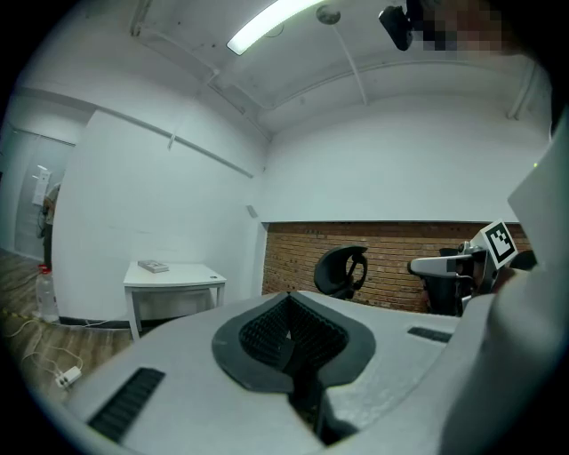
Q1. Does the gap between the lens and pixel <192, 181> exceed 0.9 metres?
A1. Yes

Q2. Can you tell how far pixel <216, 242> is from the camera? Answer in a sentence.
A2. Pixel <216, 242> has a depth from the camera of 1.66 metres.

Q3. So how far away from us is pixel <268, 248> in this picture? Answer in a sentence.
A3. The range from the camera to pixel <268, 248> is 2.09 metres.

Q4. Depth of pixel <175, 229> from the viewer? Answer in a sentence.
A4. The camera is separated from pixel <175, 229> by 1.25 metres.

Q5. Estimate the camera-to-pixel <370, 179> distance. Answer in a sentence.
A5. Relative to the camera, pixel <370, 179> sits at a depth of 1.25 metres.

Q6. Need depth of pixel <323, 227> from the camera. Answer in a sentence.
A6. The distance between the lens and pixel <323, 227> is 1.63 metres.

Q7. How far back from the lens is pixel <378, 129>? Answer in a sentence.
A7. In camera coordinates, pixel <378, 129> has a depth of 1.21 metres.

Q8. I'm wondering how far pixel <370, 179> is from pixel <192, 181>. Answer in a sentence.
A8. From pixel <192, 181> to pixel <370, 179> it is 2.00 metres.

